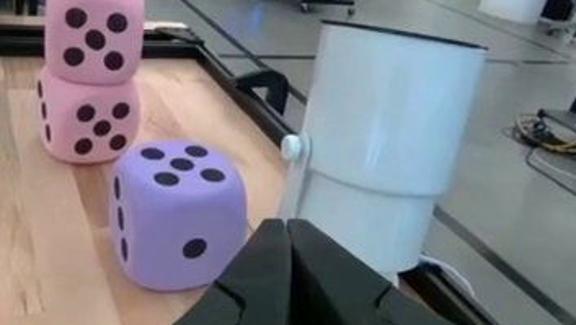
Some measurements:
How much distance separates the camera from the spot at <571, 307>? (Unit: feet) Number only.
Answer: 6.2
Guess how far the spot at <284, 61> is from the lens. (Unit: feet) Number only.
Answer: 11.4
whether the spot at <487, 124> is farther from the viewer than the spot at <506, 247>
Yes or no?
Answer: yes
Tell which is farther away: the spot at <332, 170> or the spot at <532, 157>.
Answer: spot at <532, 157>
The spot at <84, 222> — depth? (Unit: feet) Number only.
Answer: 1.3
How far is the spot at <84, 222> from the spot at <487, 124>? (Unit: feet) Number only.
Answer: 10.3
What's the straight distance from the spot at <571, 307> over to the spot at <332, 170>? (Unit: feet) Number only.
Answer: 6.1
